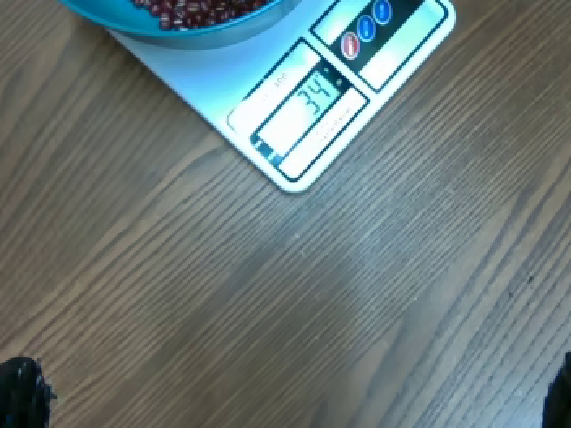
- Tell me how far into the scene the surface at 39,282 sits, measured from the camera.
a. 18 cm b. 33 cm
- b
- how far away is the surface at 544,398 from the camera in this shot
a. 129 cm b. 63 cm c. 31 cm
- c
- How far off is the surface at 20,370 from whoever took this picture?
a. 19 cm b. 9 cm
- b
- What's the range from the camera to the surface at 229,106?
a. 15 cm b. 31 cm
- b
